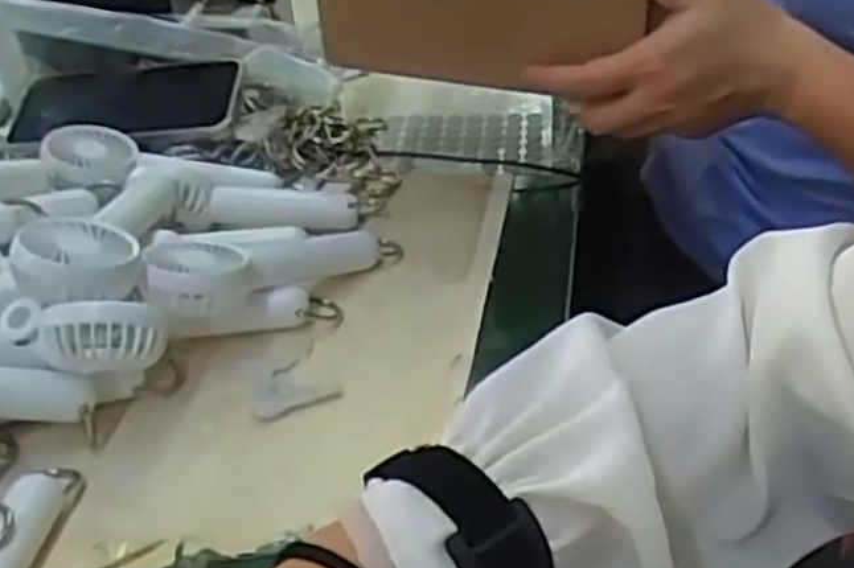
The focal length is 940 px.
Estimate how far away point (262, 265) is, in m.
0.545
